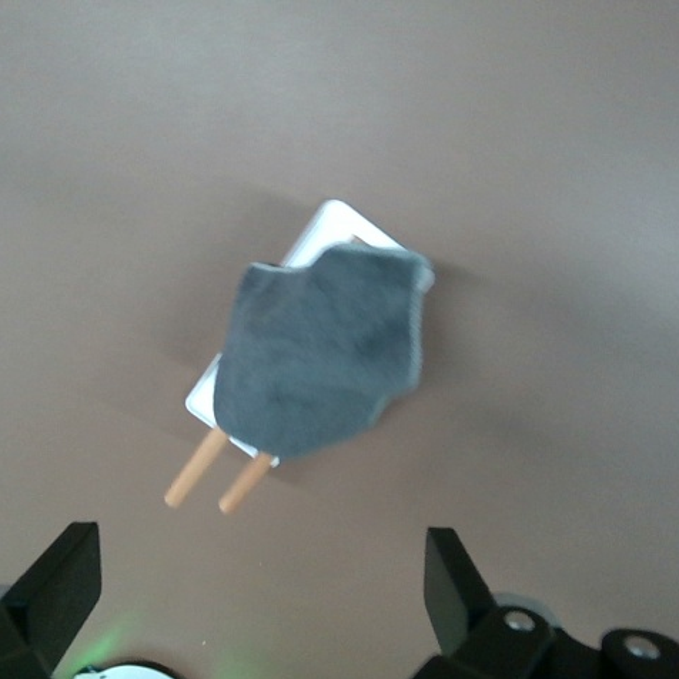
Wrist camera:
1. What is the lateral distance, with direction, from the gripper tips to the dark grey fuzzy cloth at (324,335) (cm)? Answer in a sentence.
The side offset from the fingertips to the dark grey fuzzy cloth at (324,335) works out to 2.7 cm right.
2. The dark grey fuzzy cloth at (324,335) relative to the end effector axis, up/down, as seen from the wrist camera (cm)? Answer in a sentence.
In the wrist camera image, the vertical offset of the dark grey fuzzy cloth at (324,335) from the gripper's pointing line is 5.4 cm up.
